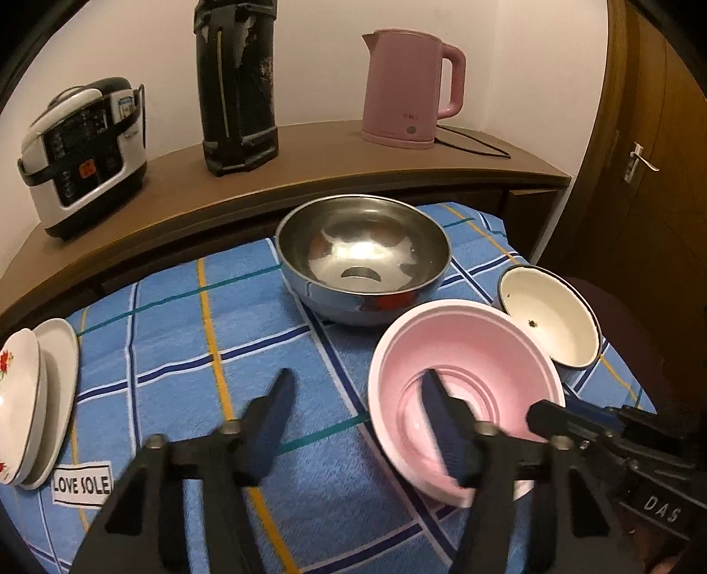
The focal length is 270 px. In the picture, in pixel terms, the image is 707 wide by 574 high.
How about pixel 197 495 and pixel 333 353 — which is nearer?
pixel 197 495

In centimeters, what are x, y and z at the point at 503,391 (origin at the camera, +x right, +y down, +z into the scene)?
(9.8, 5.8, 15.6)

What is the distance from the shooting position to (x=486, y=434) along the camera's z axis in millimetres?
72

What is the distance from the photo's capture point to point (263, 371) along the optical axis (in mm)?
177

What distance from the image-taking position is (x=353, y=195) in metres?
0.231

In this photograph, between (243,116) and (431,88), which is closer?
(243,116)

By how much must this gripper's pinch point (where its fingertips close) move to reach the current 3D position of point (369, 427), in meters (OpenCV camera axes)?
(0.008, 0.042, 0.026)

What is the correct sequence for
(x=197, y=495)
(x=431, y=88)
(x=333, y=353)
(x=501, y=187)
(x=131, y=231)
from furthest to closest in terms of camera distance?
(x=501, y=187) > (x=431, y=88) > (x=131, y=231) > (x=333, y=353) > (x=197, y=495)

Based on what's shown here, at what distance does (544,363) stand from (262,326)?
0.199 m

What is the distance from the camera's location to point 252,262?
24.8cm

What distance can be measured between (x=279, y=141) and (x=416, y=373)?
1.522 feet

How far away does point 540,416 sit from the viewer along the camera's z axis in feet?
0.358

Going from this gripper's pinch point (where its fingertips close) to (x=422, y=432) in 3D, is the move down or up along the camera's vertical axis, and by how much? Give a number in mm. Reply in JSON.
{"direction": "down", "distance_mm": 46}

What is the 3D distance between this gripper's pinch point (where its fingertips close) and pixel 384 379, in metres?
0.017

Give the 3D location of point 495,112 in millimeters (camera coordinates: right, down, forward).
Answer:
(481, -666, 675)

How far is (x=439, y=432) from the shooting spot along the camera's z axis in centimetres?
9.0

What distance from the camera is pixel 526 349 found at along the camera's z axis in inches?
5.64

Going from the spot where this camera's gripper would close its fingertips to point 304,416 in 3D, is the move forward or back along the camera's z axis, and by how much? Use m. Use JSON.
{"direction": "forward", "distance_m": 0.028}

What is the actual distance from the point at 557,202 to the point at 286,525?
3.025 ft

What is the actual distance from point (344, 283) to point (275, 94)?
1.851 ft

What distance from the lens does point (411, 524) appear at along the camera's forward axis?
0.114m

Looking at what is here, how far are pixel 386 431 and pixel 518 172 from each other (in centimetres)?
55.1

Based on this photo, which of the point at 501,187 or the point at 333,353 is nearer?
the point at 333,353

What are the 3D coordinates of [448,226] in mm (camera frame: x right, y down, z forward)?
(115, -98, 317)

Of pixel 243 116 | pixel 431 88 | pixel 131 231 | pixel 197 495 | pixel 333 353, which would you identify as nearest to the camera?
pixel 197 495

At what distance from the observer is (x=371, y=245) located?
23.7cm

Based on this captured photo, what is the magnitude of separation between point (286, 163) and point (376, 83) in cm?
22.7
